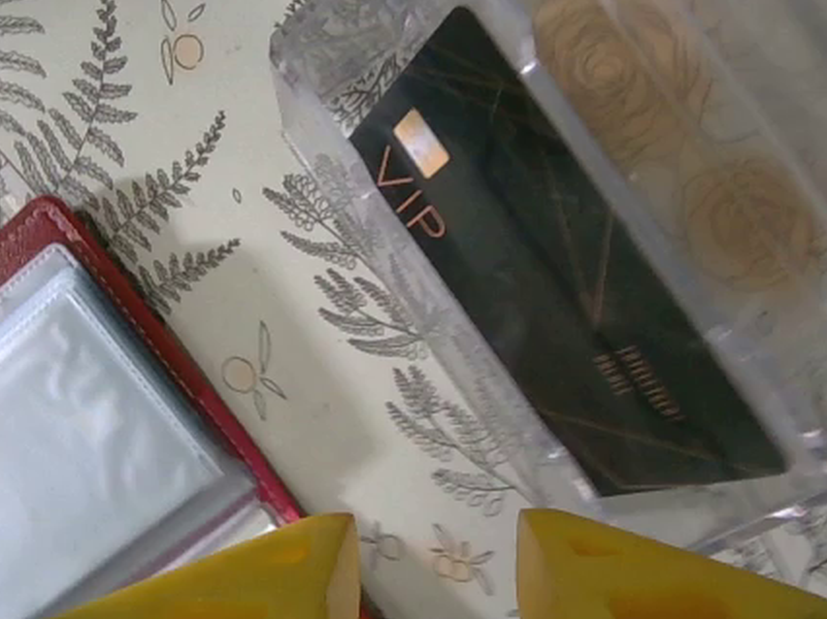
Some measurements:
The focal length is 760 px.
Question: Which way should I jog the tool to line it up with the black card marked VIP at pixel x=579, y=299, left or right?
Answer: right

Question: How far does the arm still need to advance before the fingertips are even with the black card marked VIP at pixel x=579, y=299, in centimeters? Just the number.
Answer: 3.6

